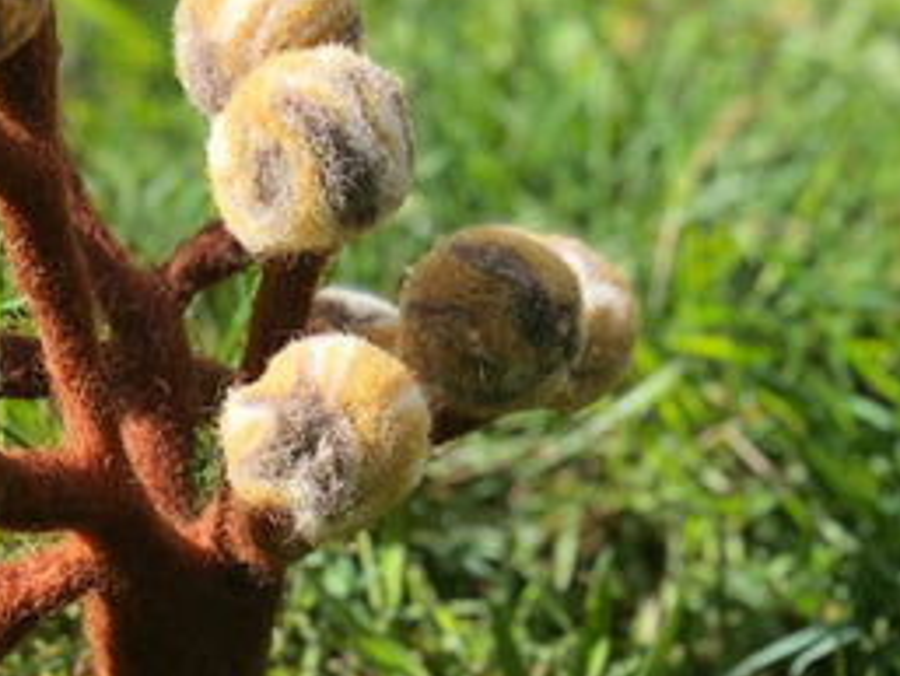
The tan pom-pom at [323, 436] is roughly 1.3 inches across.
The craft tree sculpture at [103, 478] and the tan pom-pom at [323, 436] are 1.8 inches apart.
